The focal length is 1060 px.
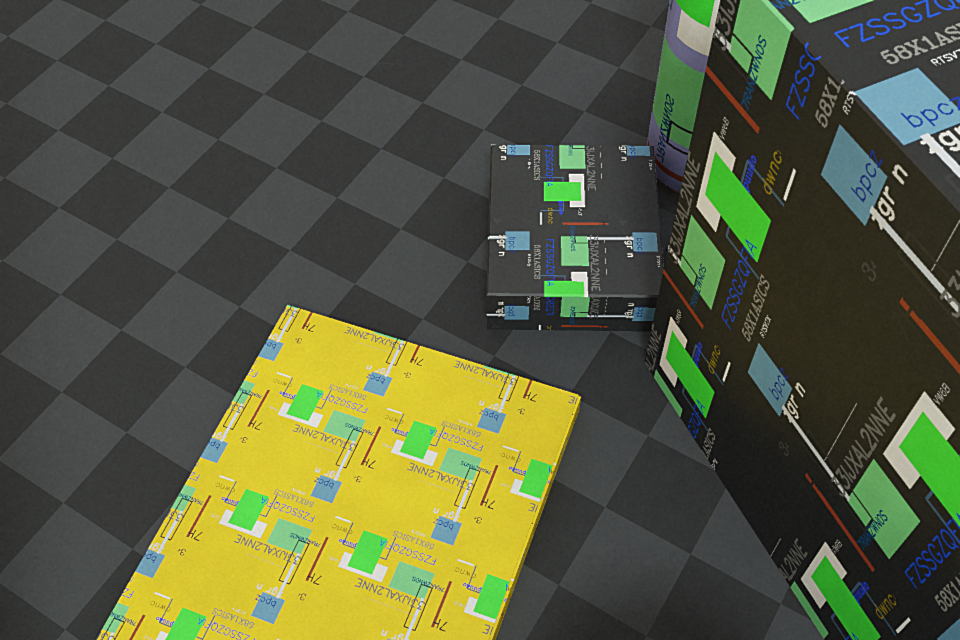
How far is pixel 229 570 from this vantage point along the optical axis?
15.59 inches

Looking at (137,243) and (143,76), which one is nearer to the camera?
(137,243)

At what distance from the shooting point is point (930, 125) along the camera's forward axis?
0.821ft

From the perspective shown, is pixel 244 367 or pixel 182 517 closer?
pixel 182 517

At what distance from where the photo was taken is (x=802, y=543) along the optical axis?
1.232 ft

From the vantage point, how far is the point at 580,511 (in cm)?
41.9

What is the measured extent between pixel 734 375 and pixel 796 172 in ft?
0.342

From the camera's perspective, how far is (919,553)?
1.002 feet

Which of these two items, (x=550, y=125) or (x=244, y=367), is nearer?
(x=244, y=367)

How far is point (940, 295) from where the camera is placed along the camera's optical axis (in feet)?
0.832

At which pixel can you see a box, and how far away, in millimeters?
(573, 238), 460 millimeters

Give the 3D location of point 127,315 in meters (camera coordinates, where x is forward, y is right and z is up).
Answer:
(0.476, -0.158, 0.002)

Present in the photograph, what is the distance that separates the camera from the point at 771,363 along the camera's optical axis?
1.138 ft

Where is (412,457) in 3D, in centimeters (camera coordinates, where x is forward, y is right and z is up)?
(42.0, -2.7, -5.4)

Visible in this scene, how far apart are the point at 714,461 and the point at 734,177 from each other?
0.142 metres

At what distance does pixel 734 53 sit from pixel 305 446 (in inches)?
8.93

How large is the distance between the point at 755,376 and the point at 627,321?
0.103 m

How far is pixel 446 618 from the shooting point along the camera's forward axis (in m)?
0.384
